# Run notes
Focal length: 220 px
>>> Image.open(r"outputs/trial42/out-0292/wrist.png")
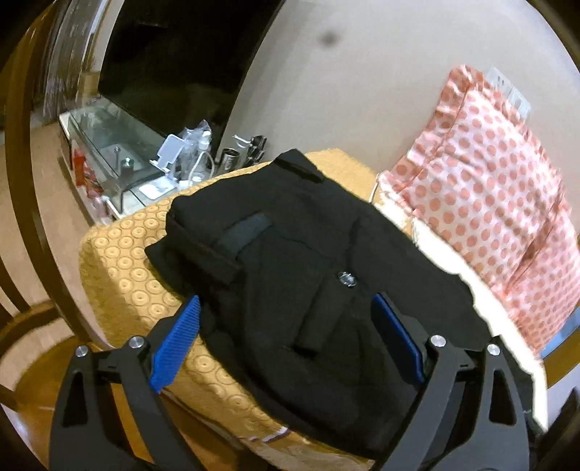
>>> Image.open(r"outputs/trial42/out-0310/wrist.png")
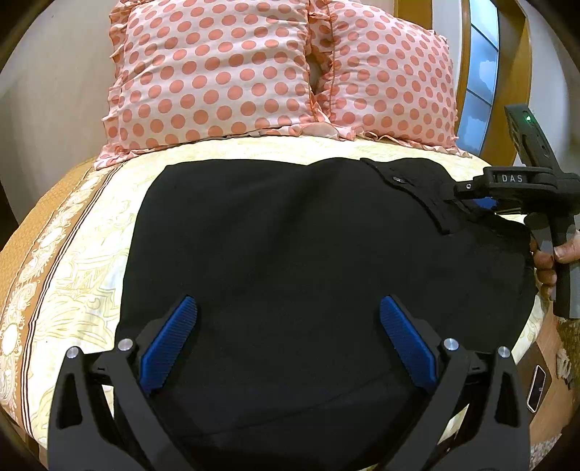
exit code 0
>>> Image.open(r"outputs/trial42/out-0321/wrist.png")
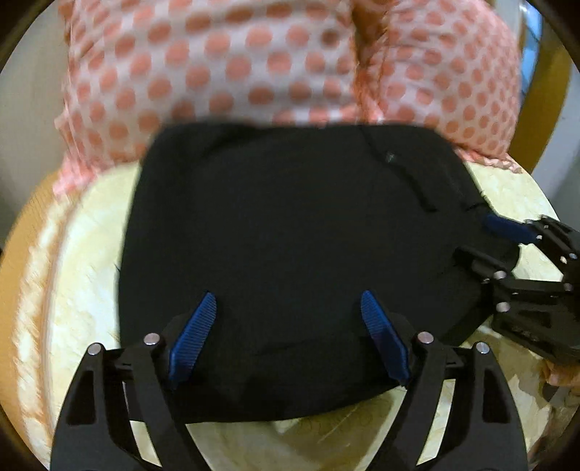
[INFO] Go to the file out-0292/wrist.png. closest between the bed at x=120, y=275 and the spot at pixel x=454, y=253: bed at x=120, y=275
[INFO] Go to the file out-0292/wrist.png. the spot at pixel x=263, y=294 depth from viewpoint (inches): 4
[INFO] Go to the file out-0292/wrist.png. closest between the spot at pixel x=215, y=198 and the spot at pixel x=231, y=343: spot at pixel x=231, y=343
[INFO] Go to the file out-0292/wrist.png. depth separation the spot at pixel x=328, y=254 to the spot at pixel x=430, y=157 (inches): 11
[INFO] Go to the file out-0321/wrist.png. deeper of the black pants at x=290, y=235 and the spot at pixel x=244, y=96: spot at pixel x=244, y=96
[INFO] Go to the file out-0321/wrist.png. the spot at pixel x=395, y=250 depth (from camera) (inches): 5
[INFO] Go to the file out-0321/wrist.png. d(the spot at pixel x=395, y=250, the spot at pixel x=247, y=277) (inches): 4
